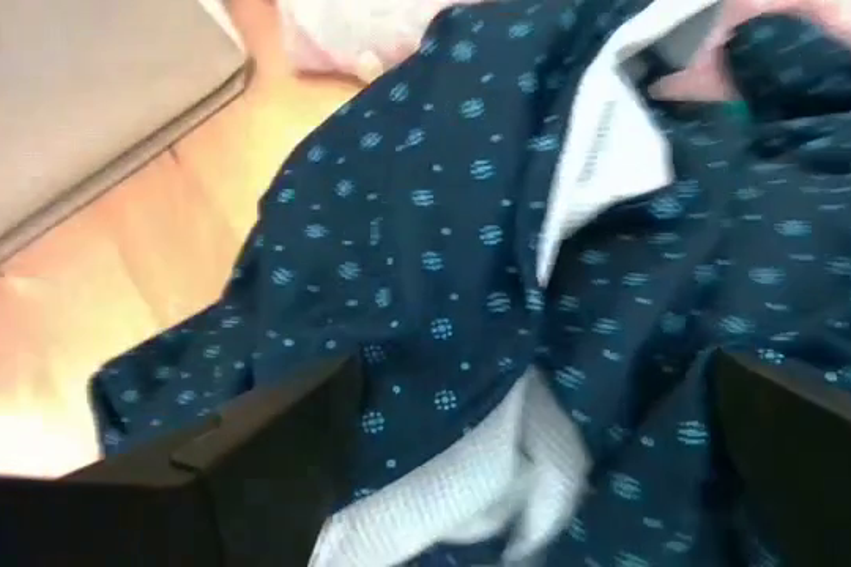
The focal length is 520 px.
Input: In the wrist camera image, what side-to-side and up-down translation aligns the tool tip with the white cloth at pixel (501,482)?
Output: left by 0.008 m; down by 0.021 m
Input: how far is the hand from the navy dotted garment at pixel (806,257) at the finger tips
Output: roughly 0.069 m
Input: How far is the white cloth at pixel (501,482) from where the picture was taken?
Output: roughly 0.107 m
